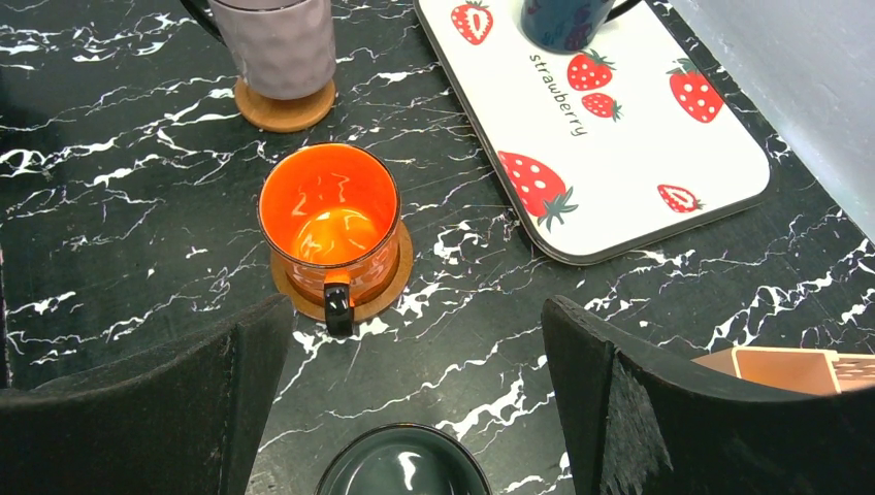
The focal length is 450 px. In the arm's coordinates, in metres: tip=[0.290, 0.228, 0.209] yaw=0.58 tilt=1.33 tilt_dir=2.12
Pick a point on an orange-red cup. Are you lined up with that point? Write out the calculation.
Orange-red cup: at (329, 200)
Where the gripper would land, going straight down: (399, 393)
Error right in the image ~ -0.057 m
Error up in the image ~ 0.134 m
Image right, in the arm's axes = (cos(yaw), sin(yaw)) = (cos(0.58), sin(0.58)) = (0.836, 0.548)
Image up, in the arm's axes = (-sin(yaw), cos(yaw)) = (-0.548, 0.836)
Move = error right * image right + error up * image up = -0.057 * (0.836, 0.548) + 0.134 * (-0.548, 0.836) = (-0.121, 0.081) m
Goal = tip + move = (0.290, 0.228) + (-0.121, 0.081) = (0.169, 0.309) m
Length of the move = sqrt((-0.121)**2 + 0.081**2) = 0.146 m
Lined up (within 0.02 m)? 0.146 >= 0.02, so no
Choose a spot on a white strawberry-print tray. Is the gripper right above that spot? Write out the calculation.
White strawberry-print tray: at (629, 160)
Where the gripper would land, going straight down: (399, 393)
Error right in the image ~ 0.213 m
Error up in the image ~ 0.212 m
Image right, in the arm's axes = (cos(yaw), sin(yaw)) = (cos(0.58), sin(0.58)) = (0.836, 0.548)
Image up, in the arm's axes = (-sin(yaw), cos(yaw)) = (-0.548, 0.836)
Move = error right * image right + error up * image up = 0.213 * (0.836, 0.548) + 0.212 * (-0.548, 0.836) = (0.062, 0.294) m
Goal = tip + move = (0.290, 0.228) + (0.062, 0.294) = (0.352, 0.522) m
Length of the move = sqrt(0.062**2 + 0.294**2) = 0.300 m
Lined up (within 0.02 m)? 0.300 >= 0.02, so no
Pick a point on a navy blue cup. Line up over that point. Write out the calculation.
Navy blue cup: at (563, 23)
Where the gripper would land, going straight down: (399, 393)
Error right in the image ~ 0.152 m
Error up in the image ~ 0.343 m
Image right, in the arm's axes = (cos(yaw), sin(yaw)) = (cos(0.58), sin(0.58)) = (0.836, 0.548)
Image up, in the arm's axes = (-sin(yaw), cos(yaw)) = (-0.548, 0.836)
Move = error right * image right + error up * image up = 0.152 * (0.836, 0.548) + 0.343 * (-0.548, 0.836) = (-0.061, 0.370) m
Goal = tip + move = (0.290, 0.228) + (-0.061, 0.370) = (0.229, 0.598) m
Length of the move = sqrt((-0.061)**2 + 0.370**2) = 0.375 m
Lined up before moving (within 0.02 m)? 0.375 >= 0.02, so no
